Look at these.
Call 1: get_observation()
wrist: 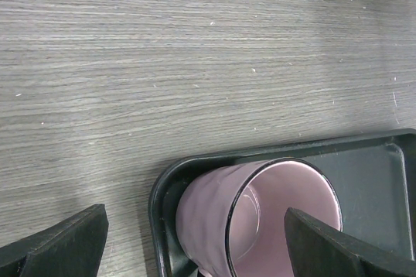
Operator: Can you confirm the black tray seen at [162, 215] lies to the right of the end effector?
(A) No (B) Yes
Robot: (A)
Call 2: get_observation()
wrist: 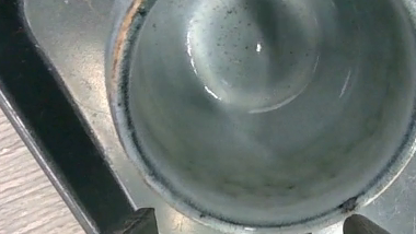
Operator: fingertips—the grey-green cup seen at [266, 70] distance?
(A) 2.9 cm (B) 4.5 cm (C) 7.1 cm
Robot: (C)
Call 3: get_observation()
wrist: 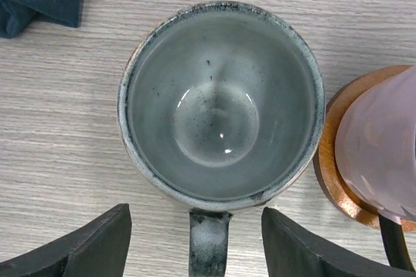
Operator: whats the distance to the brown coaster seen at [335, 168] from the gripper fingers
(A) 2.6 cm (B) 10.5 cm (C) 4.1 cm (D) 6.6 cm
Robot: (B)
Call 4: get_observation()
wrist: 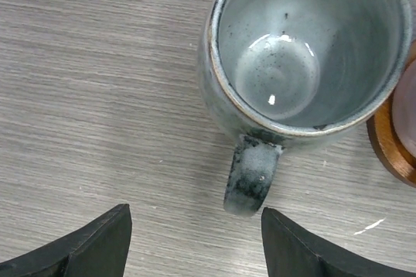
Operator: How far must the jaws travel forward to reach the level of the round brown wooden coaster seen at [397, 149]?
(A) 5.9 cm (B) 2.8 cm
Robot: (A)
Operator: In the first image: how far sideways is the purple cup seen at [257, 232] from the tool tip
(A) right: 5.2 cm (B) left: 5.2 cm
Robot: (A)
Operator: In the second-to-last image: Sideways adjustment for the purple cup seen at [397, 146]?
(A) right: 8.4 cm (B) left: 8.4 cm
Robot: (A)
